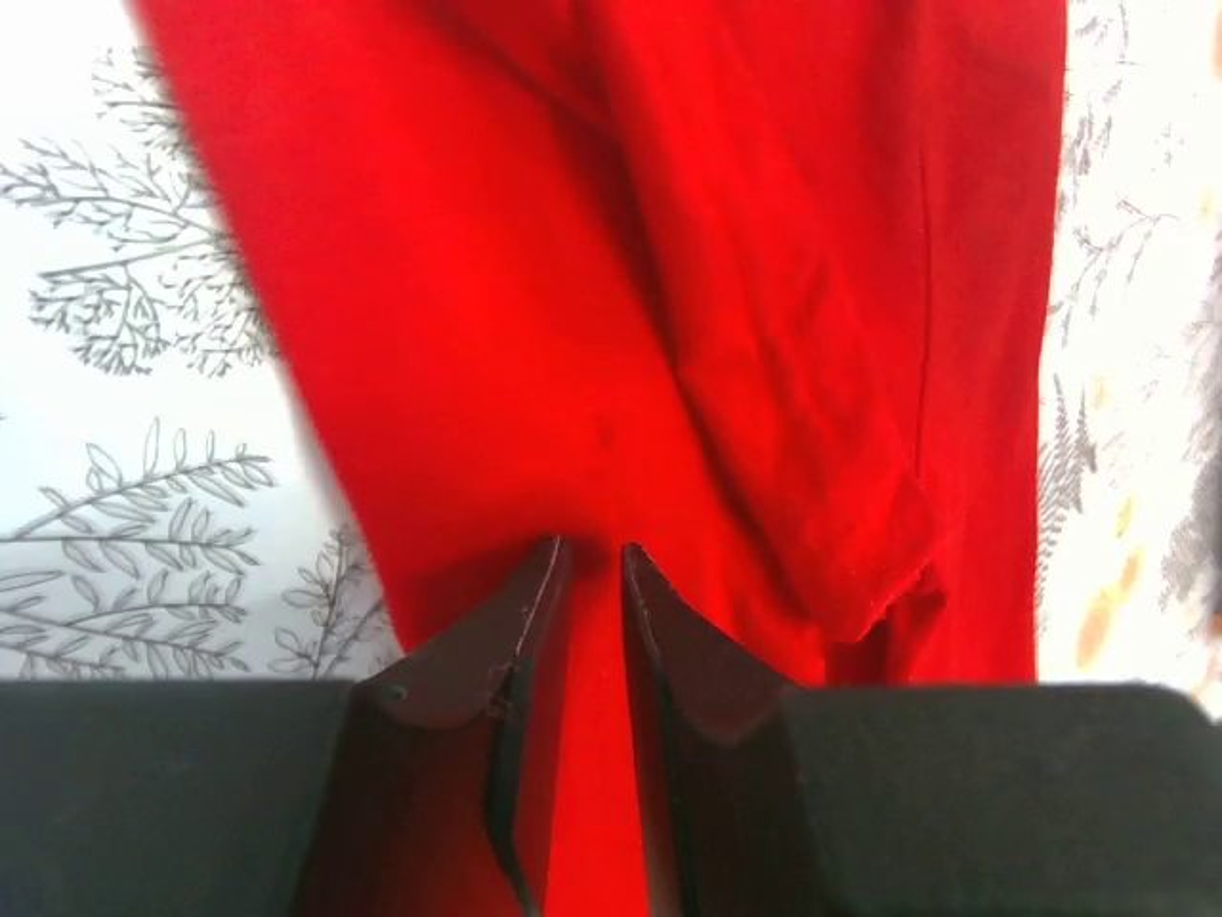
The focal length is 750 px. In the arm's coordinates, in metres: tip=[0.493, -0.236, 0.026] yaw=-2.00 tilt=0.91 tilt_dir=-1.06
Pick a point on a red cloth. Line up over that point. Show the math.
Red cloth: at (669, 276)
Going straight down, the gripper lands at: (582, 553)
Error right in the image ≈ 0.017 m
Error up in the image ≈ 0.054 m
Image right, in the arm's axes = (cos(yaw), sin(yaw)) = (cos(-2.00), sin(-2.00)) = (-0.416, -0.909)
Image up, in the arm's axes = (-sin(yaw), cos(yaw)) = (0.909, -0.416)
Move = error right × image right + error up × image up = 0.017 × (-0.416, -0.909) + 0.054 × (0.909, -0.416) = (0.042, -0.038) m
Target = tip + move = (0.493, -0.236) + (0.042, -0.038) = (0.535, -0.274) m
Distance to move = √(0.042² + (-0.038)²) = 0.057 m
Lined up already (within 0.02 m)? 0.057 ≥ 0.02, so no
